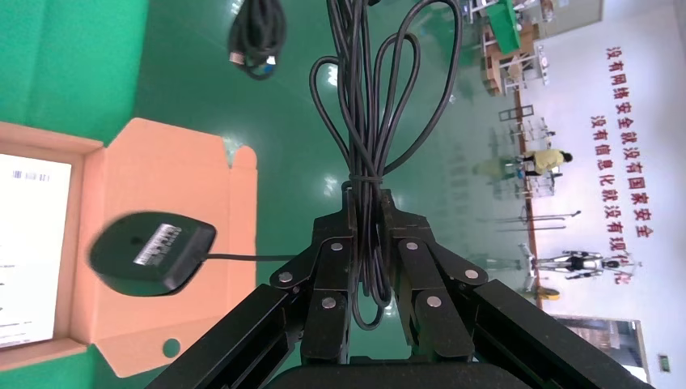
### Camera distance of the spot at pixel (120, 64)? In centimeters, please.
Roughly 50.9 centimeters.

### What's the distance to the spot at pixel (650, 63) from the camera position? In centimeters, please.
Roughly 473.7 centimeters.

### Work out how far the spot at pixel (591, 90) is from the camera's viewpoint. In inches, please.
Roughly 200.7 inches.

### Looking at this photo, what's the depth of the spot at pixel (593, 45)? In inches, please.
Roughly 200.5 inches.

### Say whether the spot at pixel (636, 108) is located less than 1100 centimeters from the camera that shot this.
Yes.

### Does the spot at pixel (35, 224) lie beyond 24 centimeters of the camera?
Yes.

